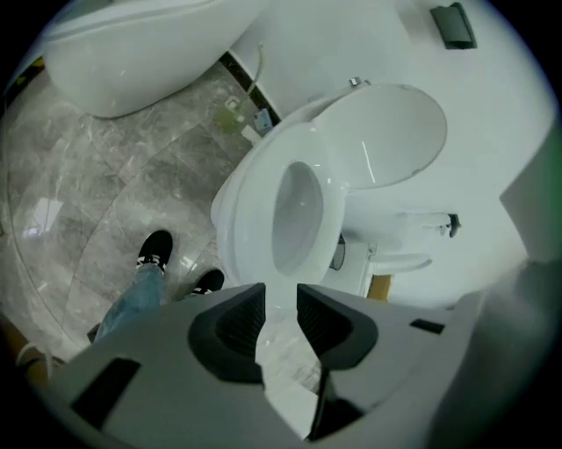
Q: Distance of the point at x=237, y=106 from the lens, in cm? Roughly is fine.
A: 48
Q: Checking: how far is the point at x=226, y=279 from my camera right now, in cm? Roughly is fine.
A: 58
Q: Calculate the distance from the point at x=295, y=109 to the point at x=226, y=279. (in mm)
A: 973
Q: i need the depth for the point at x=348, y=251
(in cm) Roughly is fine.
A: 104
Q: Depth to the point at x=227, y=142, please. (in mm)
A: 572
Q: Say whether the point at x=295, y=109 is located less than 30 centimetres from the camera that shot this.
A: No.
